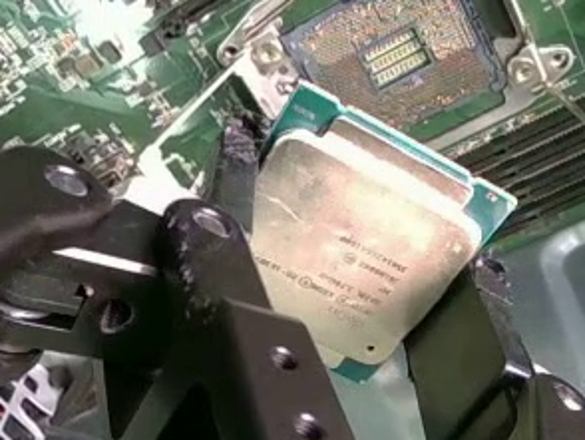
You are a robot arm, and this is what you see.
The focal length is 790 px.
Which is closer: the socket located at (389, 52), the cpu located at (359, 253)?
the cpu

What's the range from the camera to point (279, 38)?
about 26.1 cm

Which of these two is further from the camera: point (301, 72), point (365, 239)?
point (301, 72)

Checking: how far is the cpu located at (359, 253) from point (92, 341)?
about 5.5 cm

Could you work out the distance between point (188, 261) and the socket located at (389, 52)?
about 17.3 cm

